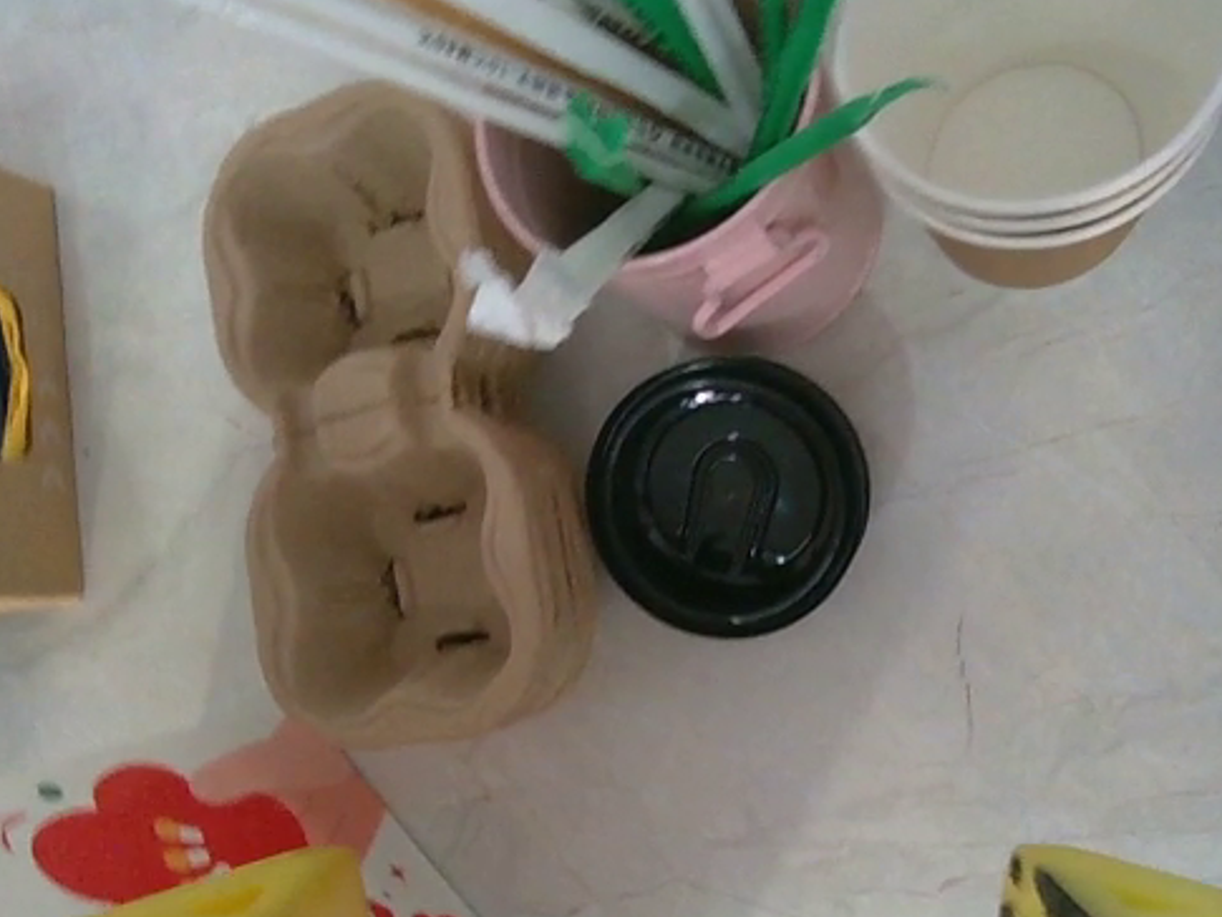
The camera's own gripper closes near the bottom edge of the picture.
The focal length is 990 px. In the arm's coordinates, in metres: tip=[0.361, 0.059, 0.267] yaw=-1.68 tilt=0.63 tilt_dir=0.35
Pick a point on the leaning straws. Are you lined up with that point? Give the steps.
Leaning straws: pixel (376, 23)
Going straight down, the gripper lands at: (914, 695)
Gap right in the image ≈ -0.104 m
Gap up in the image ≈ 0.167 m
Image right, in the arm's axes = (cos(yaw), sin(yaw)) = (cos(-1.68), sin(-1.68)) = (-0.109, -0.994)
Image up, in the arm's axes = (-sin(yaw), cos(yaw)) = (0.994, -0.109)
Move = gap right × image right + gap up × image up = -0.104 × (-0.109, -0.994) + 0.167 × (0.994, -0.109) = (0.177, 0.085) m
Goal = tip + move = (0.361, 0.059) + (0.177, 0.085) = (0.538, 0.144) m
Distance to move = √(0.177² + 0.085²) = 0.196 m
Lined up (within 0.02 m)? 0.196 ≥ 0.02, so no
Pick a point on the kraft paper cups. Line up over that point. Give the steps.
Kraft paper cups: pixel (1056, 94)
Going straight down, the gripper lands at: (914, 695)
Gap right in the image ≈ 0.052 m
Gap up in the image ≈ 0.184 m
Image right, in the arm's axes = (cos(yaw), sin(yaw)) = (cos(-1.68), sin(-1.68)) = (-0.109, -0.994)
Image up, in the arm's axes = (-sin(yaw), cos(yaw)) = (0.994, -0.109)
Move = gap right × image right + gap up × image up = 0.052 × (-0.109, -0.994) + 0.184 × (0.994, -0.109) = (0.177, -0.072) m
Goal = tip + move = (0.361, 0.059) + (0.177, -0.072) = (0.538, -0.013) m
Distance to move = √(0.177² + (-0.072)²) = 0.191 m
Lined up to begin with (within 0.02 m)? 0.191 ≥ 0.02, so no
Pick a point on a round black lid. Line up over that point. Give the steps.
Round black lid: pixel (729, 497)
Going straight down, the gripper lands at: (914, 695)
Gap right in the image ≈ -0.056 m
Gap up in the image ≈ 0.066 m
Image right, in the arm's axes = (cos(yaw), sin(yaw)) = (cos(-1.68), sin(-1.68)) = (-0.109, -0.994)
Image up, in the arm's axes = (-sin(yaw), cos(yaw)) = (0.994, -0.109)
Move = gap right × image right + gap up × image up = -0.056 × (-0.109, -0.994) + 0.066 × (0.994, -0.109) = (0.072, 0.048) m
Goal = tip + move = (0.361, 0.059) + (0.072, 0.048) = (0.433, 0.107) m
Distance to move = √(0.072² + 0.048²) = 0.087 m
Lined up to begin with (within 0.02 m)? 0.087 ≥ 0.02, so no
